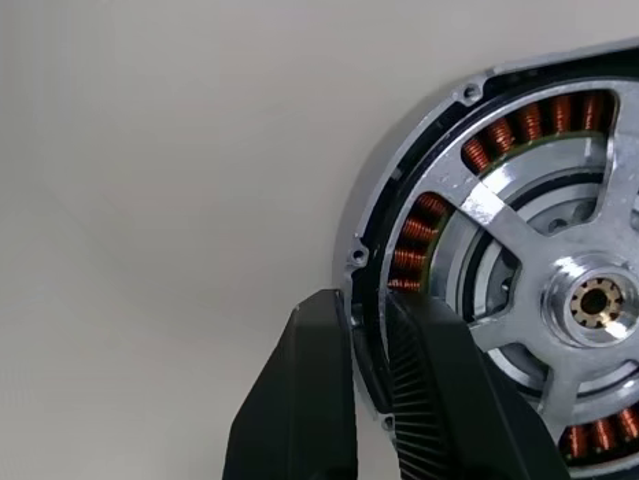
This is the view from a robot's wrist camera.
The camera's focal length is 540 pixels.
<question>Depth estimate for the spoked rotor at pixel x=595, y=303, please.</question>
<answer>Close to 0.114 m.</answer>
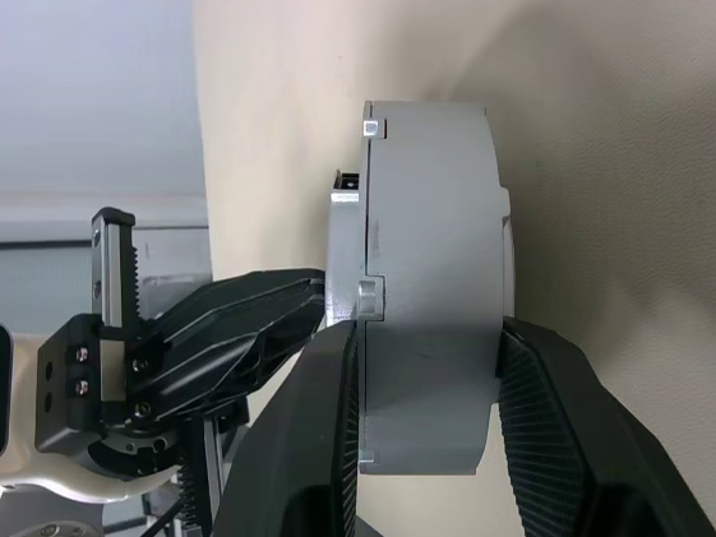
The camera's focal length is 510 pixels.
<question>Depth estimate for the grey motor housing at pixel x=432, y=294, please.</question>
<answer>Close to 0.086 m.</answer>
